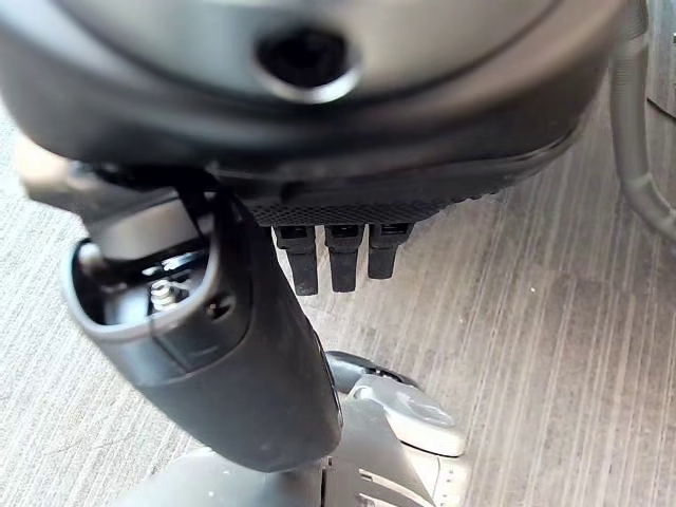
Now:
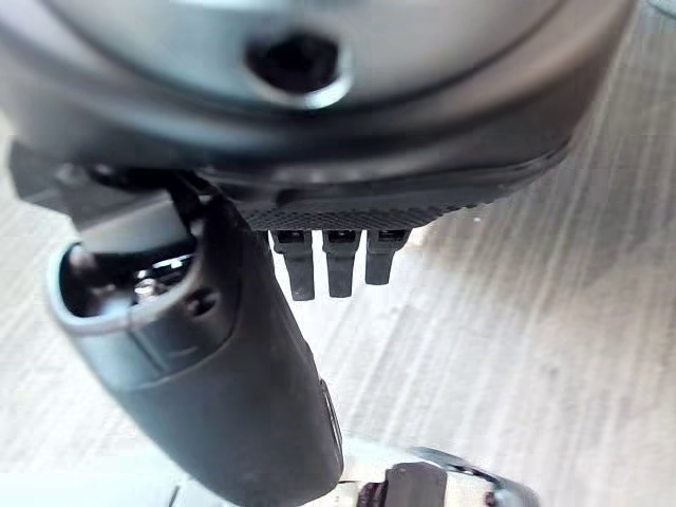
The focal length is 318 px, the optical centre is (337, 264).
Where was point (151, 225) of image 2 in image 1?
moved
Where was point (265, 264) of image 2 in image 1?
on the gripper
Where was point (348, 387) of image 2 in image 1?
hidden
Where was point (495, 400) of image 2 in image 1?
hidden
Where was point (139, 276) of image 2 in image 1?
moved
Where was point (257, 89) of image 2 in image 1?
moved
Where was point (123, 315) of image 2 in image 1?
moved
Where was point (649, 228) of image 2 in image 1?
hidden
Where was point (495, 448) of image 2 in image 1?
hidden
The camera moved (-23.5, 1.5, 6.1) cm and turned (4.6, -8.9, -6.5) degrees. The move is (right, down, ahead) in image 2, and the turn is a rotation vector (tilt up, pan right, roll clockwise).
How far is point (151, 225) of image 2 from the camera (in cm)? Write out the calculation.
In image 1: it moved, so can't triangulate
Depth by eye ≈ 6.0 cm
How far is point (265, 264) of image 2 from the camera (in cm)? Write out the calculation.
In image 1: it moves with the camera, so can't triangulate
Depth by eye ≈ 8.4 cm
